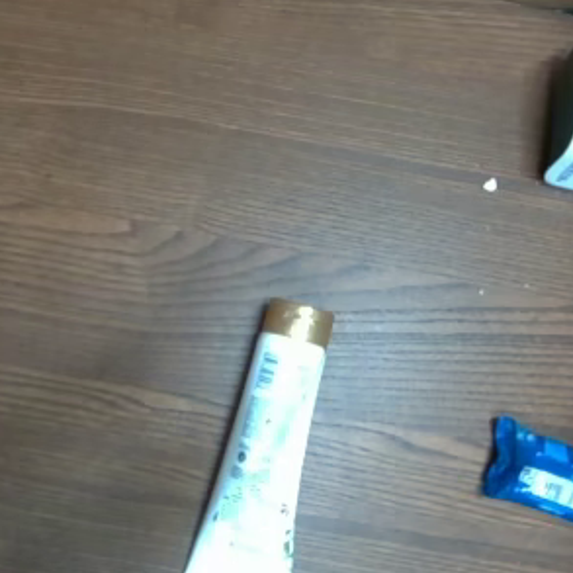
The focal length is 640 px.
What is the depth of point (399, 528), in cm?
46.6
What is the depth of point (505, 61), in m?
0.537
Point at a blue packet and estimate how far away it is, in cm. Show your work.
Pixel: (568, 482)
Opposite edges: (544, 512), (570, 446)
Span in the image = sqrt((570 - 544)^2 + (512 - 446)^2) = 71 px
Actual span: about 5.1 cm
Depth = focal length * actual span / span in the image = 640 * 5.1 / 71 = 46.0 cm
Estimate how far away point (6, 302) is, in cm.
47.1
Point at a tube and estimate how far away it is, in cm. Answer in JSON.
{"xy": [237, 572], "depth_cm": 43.3}
